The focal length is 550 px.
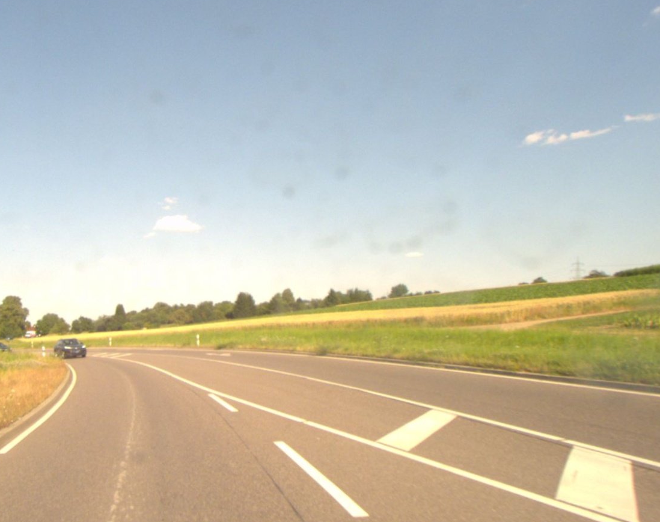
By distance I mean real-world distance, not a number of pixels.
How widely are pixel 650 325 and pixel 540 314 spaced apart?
420 inches

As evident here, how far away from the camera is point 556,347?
1880cm

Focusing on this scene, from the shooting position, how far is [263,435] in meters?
8.25

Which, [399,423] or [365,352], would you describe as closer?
[399,423]

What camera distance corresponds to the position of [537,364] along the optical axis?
15.3 metres

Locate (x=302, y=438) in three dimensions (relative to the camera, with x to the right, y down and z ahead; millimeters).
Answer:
(-435, 2616, 8159)

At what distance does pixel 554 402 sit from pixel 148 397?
8.77 m

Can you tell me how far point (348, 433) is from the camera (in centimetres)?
846

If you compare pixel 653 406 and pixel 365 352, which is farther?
pixel 365 352

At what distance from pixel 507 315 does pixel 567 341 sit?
758 inches

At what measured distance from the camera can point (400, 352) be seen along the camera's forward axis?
21520 mm

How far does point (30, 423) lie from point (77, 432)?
121cm

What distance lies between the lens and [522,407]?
10952mm

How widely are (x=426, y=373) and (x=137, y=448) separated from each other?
11.7 meters

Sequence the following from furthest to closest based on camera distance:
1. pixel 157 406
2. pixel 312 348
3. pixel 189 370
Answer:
pixel 312 348 > pixel 189 370 > pixel 157 406

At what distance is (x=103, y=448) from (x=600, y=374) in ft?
34.9

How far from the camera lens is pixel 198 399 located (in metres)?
12.7

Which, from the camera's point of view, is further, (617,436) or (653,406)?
(653,406)

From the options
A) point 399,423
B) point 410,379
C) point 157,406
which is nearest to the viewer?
point 399,423

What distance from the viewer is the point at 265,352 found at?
31615 mm

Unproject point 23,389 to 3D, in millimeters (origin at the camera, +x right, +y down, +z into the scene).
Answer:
(-8722, 3541, 13791)

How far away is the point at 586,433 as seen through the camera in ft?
28.0

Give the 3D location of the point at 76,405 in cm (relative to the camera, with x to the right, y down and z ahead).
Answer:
(-612, 341, 1202)
